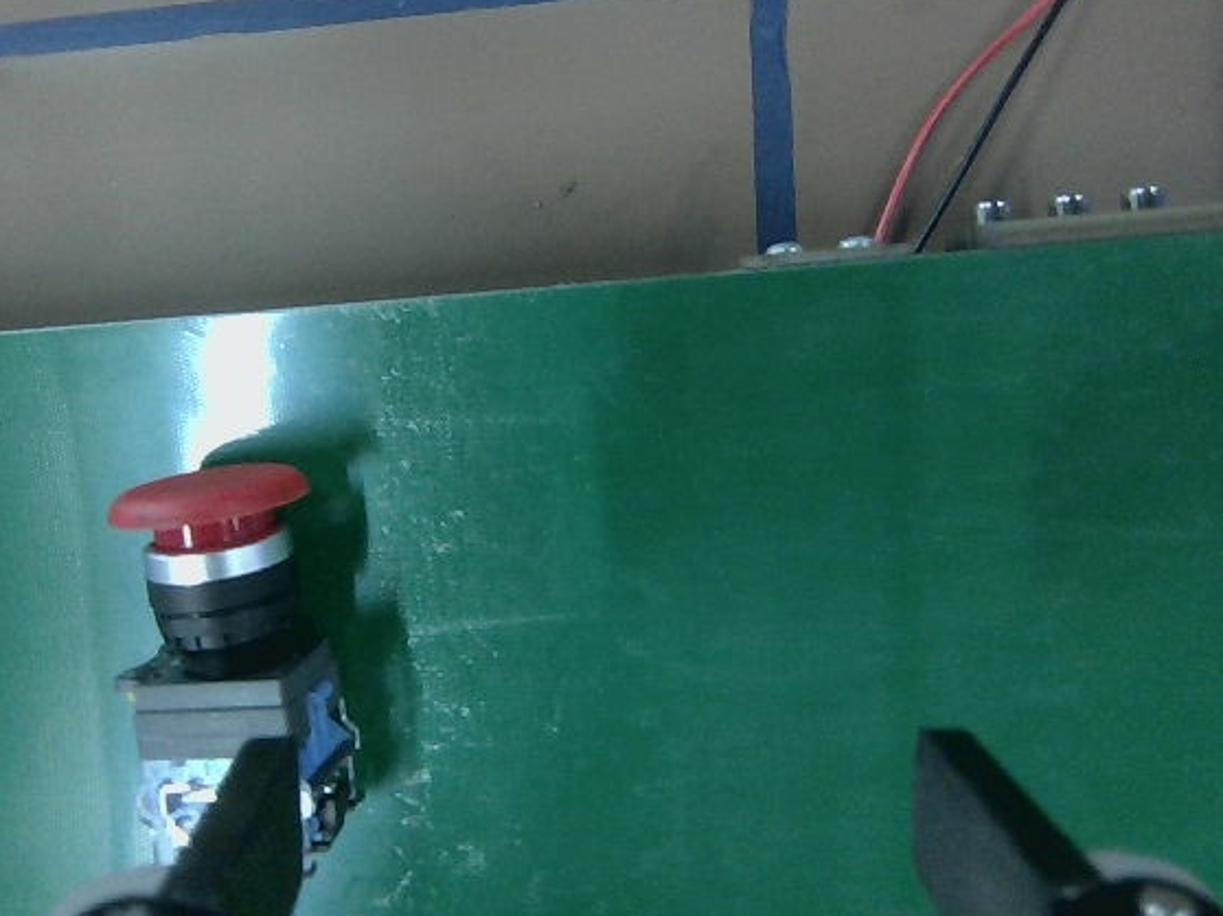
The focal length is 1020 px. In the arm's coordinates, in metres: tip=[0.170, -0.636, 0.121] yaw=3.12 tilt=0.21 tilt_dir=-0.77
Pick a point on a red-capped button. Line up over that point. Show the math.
Red-capped button: at (218, 509)
Where the gripper would land: (624, 669)
Offset right in the picture ≈ -0.080 m
Offset up in the picture ≈ 0.036 m
Picture right, in the arm's axes = (cos(yaw), sin(yaw)) = (cos(3.12), sin(3.12)) = (-1.000, 0.022)
Picture up, in the arm's axes = (-sin(yaw), cos(yaw)) = (-0.022, -1.000)
Move = offset right · picture right + offset up · picture up = -0.080 · (-1.000, 0.022) + 0.036 · (-0.022, -1.000) = (0.079, -0.038) m
Goal = tip + move = (0.170, -0.636) + (0.079, -0.038) = (0.249, -0.674) m
Distance to move = √(0.079² + (-0.038)²) = 0.088 m
Lined up already (within 0.02 m)? 0.088 ≥ 0.02, so no
